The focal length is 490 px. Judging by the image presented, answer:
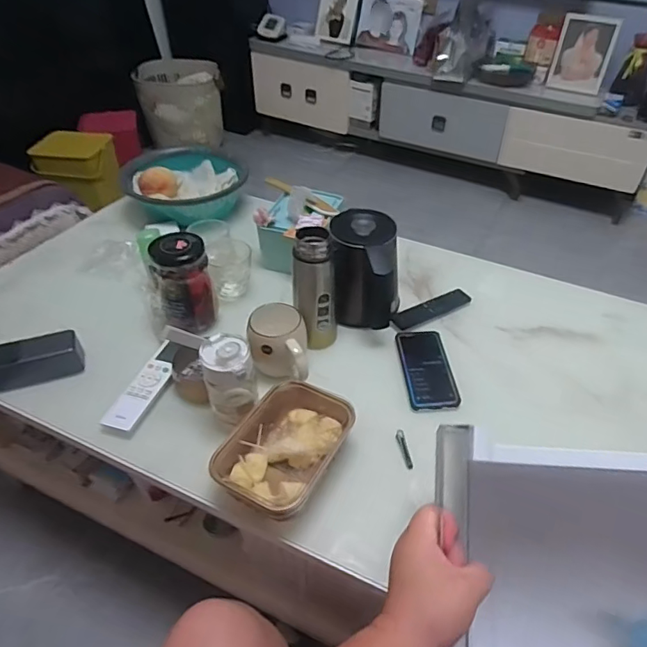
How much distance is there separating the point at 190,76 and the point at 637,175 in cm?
195.8

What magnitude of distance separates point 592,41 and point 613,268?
2.756 feet

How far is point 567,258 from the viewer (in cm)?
195.8

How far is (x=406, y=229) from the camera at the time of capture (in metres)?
2.21

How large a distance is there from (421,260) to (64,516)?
911 millimetres

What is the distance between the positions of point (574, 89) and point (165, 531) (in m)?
1.98

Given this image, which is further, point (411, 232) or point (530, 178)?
point (411, 232)

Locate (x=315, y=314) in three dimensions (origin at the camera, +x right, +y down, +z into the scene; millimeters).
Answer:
(-11, -14, 777)

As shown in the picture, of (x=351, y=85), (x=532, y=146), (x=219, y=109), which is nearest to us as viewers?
(x=532, y=146)

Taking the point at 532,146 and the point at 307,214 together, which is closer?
the point at 307,214

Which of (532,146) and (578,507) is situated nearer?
(578,507)

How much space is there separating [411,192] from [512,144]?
0.46 m

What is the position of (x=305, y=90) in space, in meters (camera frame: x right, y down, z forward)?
(-0.072, -1.053, 2.262)

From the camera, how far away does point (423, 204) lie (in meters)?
2.18

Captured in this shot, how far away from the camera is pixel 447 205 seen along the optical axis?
6.997ft

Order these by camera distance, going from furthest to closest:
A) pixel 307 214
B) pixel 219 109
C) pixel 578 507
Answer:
1. pixel 219 109
2. pixel 307 214
3. pixel 578 507

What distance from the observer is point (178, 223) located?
1.05 meters

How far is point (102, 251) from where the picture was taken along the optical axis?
100.2 centimetres

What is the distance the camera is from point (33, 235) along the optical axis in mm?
1250

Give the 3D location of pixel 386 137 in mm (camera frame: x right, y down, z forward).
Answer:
(288, -833, 2202)

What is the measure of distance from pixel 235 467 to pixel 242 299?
0.38 m

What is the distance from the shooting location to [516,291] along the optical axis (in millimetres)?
959

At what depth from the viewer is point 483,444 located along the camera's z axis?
0.38 m
